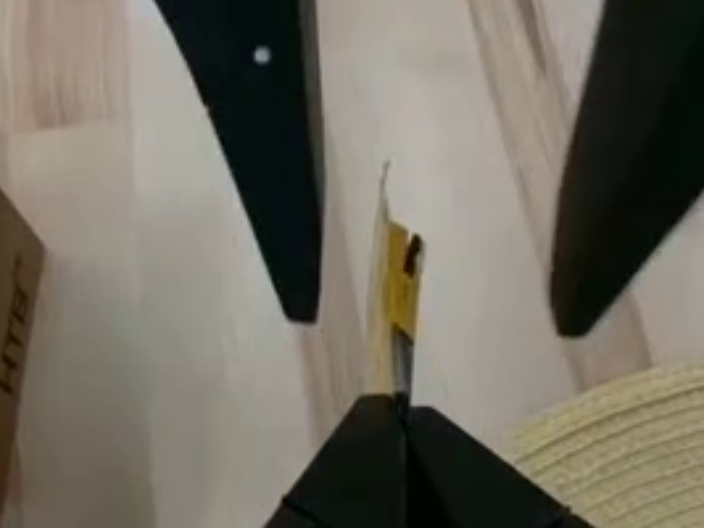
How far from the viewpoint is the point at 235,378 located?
0.239 meters

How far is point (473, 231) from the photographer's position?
25.8 cm

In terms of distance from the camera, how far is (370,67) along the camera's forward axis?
11.10 inches

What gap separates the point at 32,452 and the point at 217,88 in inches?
6.79

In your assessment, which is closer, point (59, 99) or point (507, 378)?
point (507, 378)

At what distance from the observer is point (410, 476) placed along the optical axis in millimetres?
86

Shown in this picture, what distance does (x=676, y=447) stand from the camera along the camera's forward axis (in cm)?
23.1

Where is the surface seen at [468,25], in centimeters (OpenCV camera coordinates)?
(3.8, -8.0, 28.9)

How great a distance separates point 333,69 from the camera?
0.923ft

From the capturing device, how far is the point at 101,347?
242 mm

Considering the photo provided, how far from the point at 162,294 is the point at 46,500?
0.065 meters

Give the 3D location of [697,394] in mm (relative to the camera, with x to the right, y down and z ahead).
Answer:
(95, 36, 237)

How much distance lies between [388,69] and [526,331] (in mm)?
98

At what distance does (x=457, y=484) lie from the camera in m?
0.082

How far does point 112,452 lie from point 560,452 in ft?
0.399

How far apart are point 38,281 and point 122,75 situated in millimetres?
75

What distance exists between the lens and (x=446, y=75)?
0.281 meters

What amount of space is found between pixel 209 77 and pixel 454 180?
0.596 feet

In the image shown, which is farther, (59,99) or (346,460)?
(59,99)

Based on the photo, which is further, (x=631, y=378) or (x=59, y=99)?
(x=59, y=99)

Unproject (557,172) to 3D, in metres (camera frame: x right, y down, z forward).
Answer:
(0.063, -0.028, 0.267)

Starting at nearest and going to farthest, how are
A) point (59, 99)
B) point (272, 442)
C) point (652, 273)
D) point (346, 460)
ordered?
1. point (346, 460)
2. point (272, 442)
3. point (652, 273)
4. point (59, 99)

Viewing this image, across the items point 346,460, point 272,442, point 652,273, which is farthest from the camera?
point 652,273
